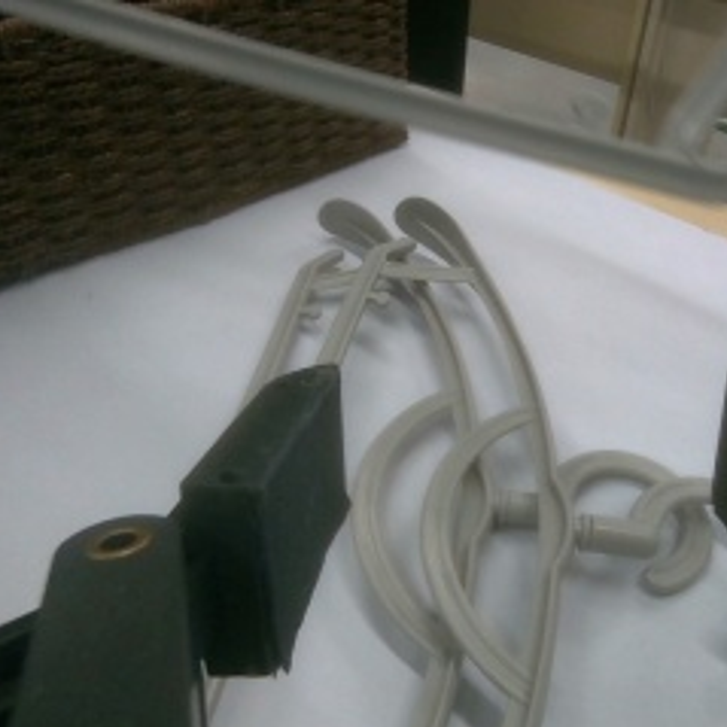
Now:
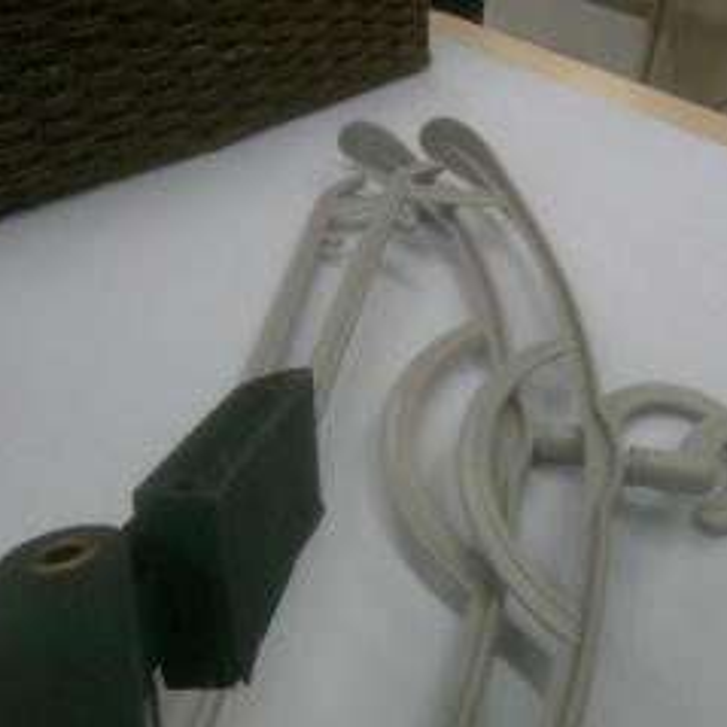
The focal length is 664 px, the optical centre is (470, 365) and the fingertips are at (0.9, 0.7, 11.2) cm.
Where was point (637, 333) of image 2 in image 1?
[593, 402]
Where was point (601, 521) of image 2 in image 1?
[551, 582]
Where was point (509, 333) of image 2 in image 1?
[473, 404]
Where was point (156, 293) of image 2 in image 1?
[143, 364]
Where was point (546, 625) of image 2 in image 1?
[498, 684]
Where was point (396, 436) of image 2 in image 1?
[366, 503]
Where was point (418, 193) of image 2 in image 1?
[391, 269]
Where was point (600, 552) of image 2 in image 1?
[550, 613]
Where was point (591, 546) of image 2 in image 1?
[542, 607]
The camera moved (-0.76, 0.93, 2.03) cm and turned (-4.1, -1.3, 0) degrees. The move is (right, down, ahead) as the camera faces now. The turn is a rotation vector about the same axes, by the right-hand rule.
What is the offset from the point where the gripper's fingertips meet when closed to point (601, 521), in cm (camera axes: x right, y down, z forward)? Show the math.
Match in image 1: (551, 582)
Lens distortion: small
With the camera's turn undone = (551, 582) rotated by (4.1, 1.3, 0) degrees = (565, 531)
Disparity in x = 565 - 601 = -36 px
Pixels from centre = 565 - 470 = 95 px
Depth = (focal length · move right - pixels from centre · move ahead) / disparity = (664 · (-0.76) - 95 · 2.03) / (-36) = (-504.64 - 192.85) / (-36) = -697.49 / (-36) = 19.4 cm
Right of the camera = (x - centre x) · depth / focal length = (601 - 470) · 19.4 / 664 = 3.8 cm
Down from the camera = (y - centre y) · depth / focal length = (521 - 365) · 19.4 / 664 = 4.6 cm
Offset = (right, down, depth) - fingertips = (3.8, 4.6, 19.4) - (0.9, 0.7, 11.2) = (2.9, 3.9, 8.2) cm
Between the fingers? no
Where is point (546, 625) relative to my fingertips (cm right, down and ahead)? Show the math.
Match in image 1: (498, 684)
Lens distortion: small
With the camera's turn undone = (498, 684) rotated by (4.1, 1.3, 0) degrees = (512, 628)
Disparity in x = 512 - 546 = -34 px
Pixels from centre = 512 - 470 = 42 px
Depth = (focal length · move right - pixels from centre · move ahead) / disparity = (664 · (-0.76) - 42 · 2.03) / (-34) = (-504.64 - 85.26) / (-34) = -589.9 / (-34) = 17.3 cm
Right of the camera = (x - centre x) · depth / focal length = (546 - 470) · 17.3 / 664 = 2.0 cm
Down from the camera = (y - centre y) · depth / focal length = (625 - 365) · 17.3 / 664 = 6.8 cm
Offset = (right, down, depth) - fingertips = (2.0, 6.8, 17.3) - (0.9, 0.7, 11.2) = (1.1, 6.1, 6.1) cm
Between the fingers? no
